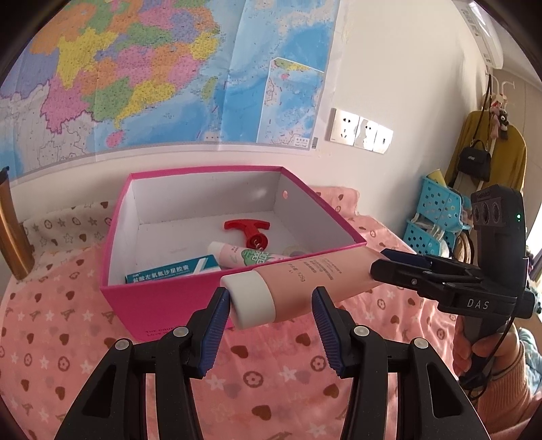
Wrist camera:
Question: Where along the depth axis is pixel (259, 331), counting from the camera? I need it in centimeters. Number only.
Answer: 23.8

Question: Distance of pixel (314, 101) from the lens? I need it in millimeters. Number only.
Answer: 373

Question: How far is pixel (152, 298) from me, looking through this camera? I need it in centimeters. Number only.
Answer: 14.9

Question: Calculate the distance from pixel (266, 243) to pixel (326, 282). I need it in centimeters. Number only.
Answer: 19.9

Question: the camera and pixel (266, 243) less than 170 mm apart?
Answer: no

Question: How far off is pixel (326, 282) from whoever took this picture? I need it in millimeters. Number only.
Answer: 146

